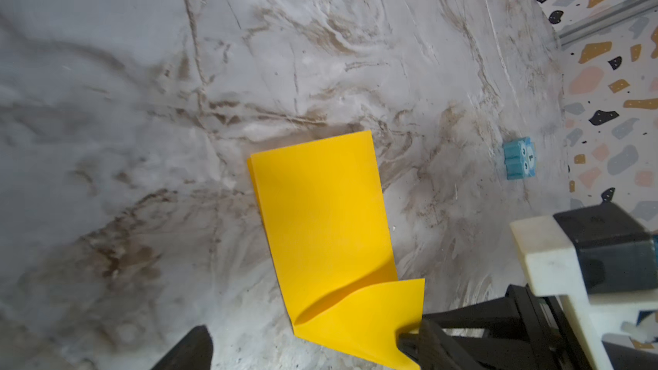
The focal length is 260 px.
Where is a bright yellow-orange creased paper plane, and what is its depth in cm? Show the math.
Pixel: (349, 304)
Opposite edges: (314, 141), (372, 361)
Apparent size = √((372 - 314)² + (361 - 141)²) = 228 px
Physical size ≈ 14.8 cm
Distance from the camera = focal length · physical size / apparent size = 260 · 14.8 / 228 = 16.9 cm
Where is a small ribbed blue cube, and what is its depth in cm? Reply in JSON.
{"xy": [519, 151], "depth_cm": 35.0}
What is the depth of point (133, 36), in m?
0.120
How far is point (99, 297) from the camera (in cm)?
10.7
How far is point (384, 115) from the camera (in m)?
0.219
